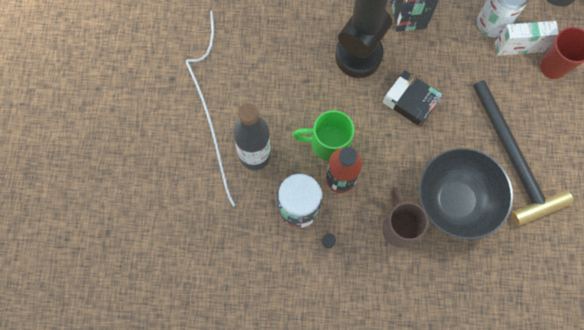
**Question:** camera to the mug near [404, 221] distance pls
Reply in plain English.
**Answer:** The distance between the camera and the mug near [404, 221] comes out to 1.19 metres.

**Question:** Estimate the camera's range to the bowl near [465, 193]. Reply in plain English.
**Answer:** The z-distance from the camera to the bowl near [465, 193] is 1.20 metres.

**Question:** how far away is the spot at [356, 172] from the camera in this shot
Reply in plain English.
**Answer:** The depth of the spot at [356, 172] is 1.10 metres.

**Question:** Work out how far the cap near [328, 240] is from the camera's viewpoint. Reply in plain English.
**Answer:** The distance from the camera to the cap near [328, 240] is 1.16 metres.

